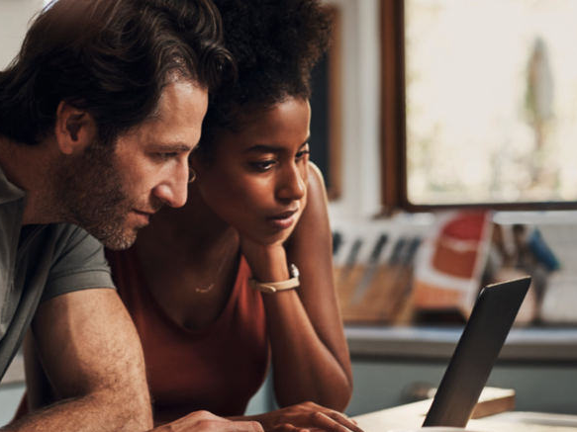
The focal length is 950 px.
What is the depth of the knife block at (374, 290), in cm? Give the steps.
Edges: (335, 283), (412, 283)
True size ≈ 24.8 cm
Apparent size = 412 - 335 = 77 px
Depth = focal length * true size / apparent size = 950 * 24.8 / 77 = 306.0 cm
